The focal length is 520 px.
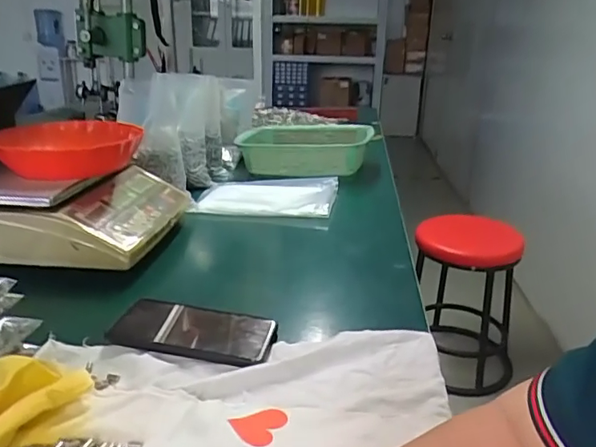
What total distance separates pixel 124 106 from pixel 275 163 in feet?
1.070

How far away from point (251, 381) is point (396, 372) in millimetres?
135

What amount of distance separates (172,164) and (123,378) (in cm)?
52.5

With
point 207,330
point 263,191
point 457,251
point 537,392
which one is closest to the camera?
point 537,392

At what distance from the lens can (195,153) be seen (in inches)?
40.55

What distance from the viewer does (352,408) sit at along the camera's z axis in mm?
434

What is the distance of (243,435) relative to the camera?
0.411 m

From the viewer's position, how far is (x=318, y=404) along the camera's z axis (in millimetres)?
441

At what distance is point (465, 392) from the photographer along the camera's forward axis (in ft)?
5.250

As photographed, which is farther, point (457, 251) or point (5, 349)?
point (457, 251)

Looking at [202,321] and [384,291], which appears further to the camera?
[384,291]

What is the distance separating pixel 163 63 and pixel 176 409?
1.708 meters

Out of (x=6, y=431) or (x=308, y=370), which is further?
(x=308, y=370)

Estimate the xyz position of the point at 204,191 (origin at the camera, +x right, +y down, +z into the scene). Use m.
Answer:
(-0.182, -0.062, 1.008)

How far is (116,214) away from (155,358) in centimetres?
27.6

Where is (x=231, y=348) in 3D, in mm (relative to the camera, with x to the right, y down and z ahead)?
(-64, 121, 501)

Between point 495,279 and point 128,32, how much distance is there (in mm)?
1252

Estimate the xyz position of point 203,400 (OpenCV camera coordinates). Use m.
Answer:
(-0.081, 0.151, 0.444)

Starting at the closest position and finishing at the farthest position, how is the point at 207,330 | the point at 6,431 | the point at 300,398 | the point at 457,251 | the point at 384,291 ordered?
the point at 6,431 → the point at 300,398 → the point at 207,330 → the point at 384,291 → the point at 457,251

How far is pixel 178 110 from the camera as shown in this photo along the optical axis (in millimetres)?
1047

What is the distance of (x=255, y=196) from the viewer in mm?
959

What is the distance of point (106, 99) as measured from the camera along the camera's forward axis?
61.54 inches

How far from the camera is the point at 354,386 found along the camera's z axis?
46.6 centimetres
